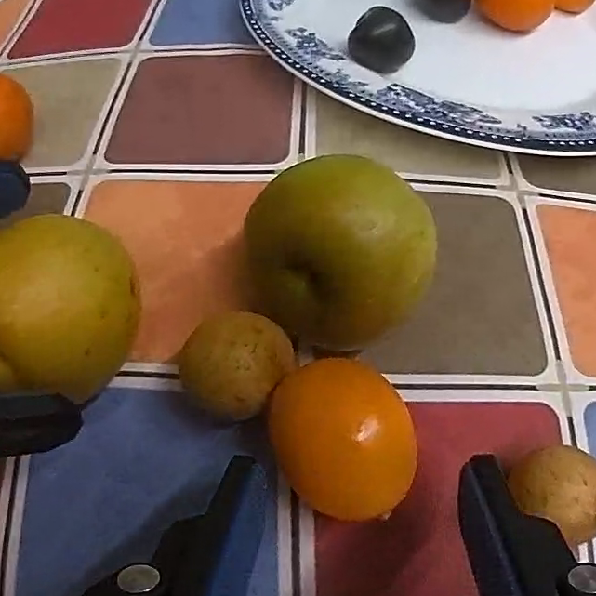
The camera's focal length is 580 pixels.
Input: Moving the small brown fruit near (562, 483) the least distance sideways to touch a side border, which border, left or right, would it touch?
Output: right
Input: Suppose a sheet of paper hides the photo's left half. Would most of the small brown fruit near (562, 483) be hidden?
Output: no
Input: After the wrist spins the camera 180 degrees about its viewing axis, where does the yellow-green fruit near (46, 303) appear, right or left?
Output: right
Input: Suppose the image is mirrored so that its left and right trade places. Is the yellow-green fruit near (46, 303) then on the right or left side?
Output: right
